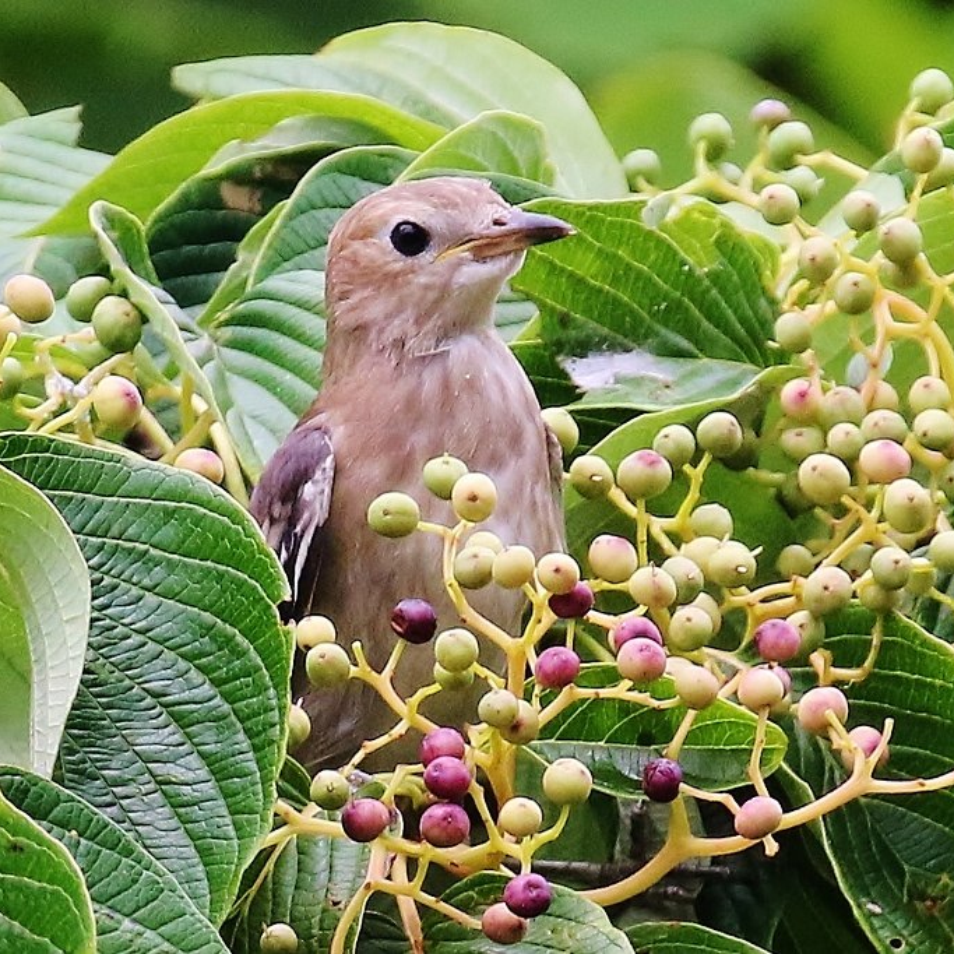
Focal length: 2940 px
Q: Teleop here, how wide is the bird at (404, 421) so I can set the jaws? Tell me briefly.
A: roughly 60 mm
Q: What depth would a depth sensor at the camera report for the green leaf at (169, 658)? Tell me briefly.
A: 519 mm or so.
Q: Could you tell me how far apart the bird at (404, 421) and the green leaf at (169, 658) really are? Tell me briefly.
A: 175 mm
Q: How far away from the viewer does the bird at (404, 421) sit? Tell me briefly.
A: Depth: 685 mm.
